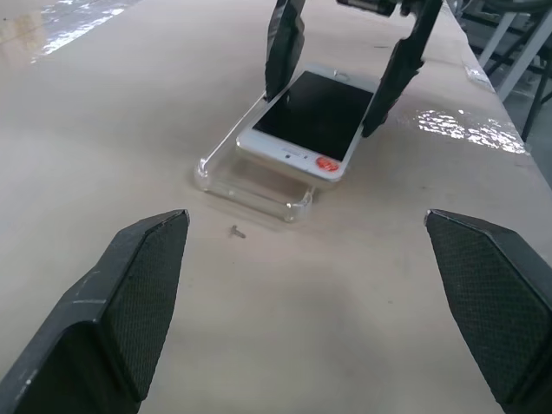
<question>Is the surface at x=199, y=101 in front of the surface at x=485, y=316, as seen from the camera? Answer yes or no.</question>
<answer>No</answer>
<question>Estimate depth: the surface at x=503, y=315. Give it in cm. Tell me briefly.</question>
<answer>The depth at the surface at x=503, y=315 is 6.6 cm.</answer>
<question>Distance from camera: which is greater, the surface at x=284, y=170 or the surface at x=161, y=347? Use a full sentence.</question>
<answer>Of the pair the surface at x=284, y=170 and the surface at x=161, y=347, the one farther out is the surface at x=284, y=170.</answer>
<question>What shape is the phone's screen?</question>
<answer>The phone's screen is rectangular.</answer>
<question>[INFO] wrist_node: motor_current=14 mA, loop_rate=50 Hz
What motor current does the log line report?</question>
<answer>The log line reports a motor current of 14 mA.</answer>
<question>Which of the two, the case at x=259, y=177 or the surface at x=149, y=316, is further from the camera? Use a full sentence.</question>
<answer>For the case at x=259, y=177 versus the surface at x=149, y=316, the deeper object is the case at x=259, y=177.</answer>
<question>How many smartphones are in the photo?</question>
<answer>There is one smartphone.</answer>
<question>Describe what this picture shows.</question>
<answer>A dark gripper holds a white smartphone over a clear phone case on a pale work surface, with another pair of dark gripper fingers in the foreground.</answer>
